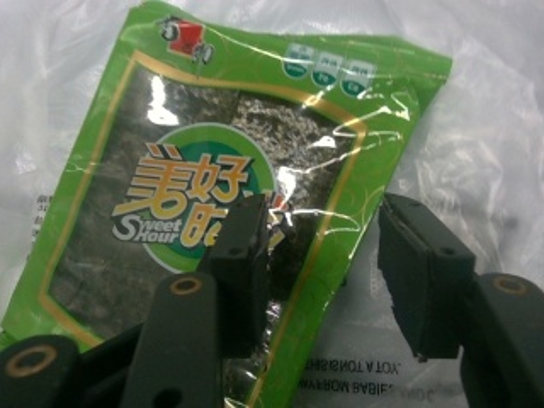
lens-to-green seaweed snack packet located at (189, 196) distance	12.4 centimetres
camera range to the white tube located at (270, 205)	Can't see any white tube
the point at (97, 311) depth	12.6 centimetres
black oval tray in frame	No
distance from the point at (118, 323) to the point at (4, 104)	12.0 centimetres
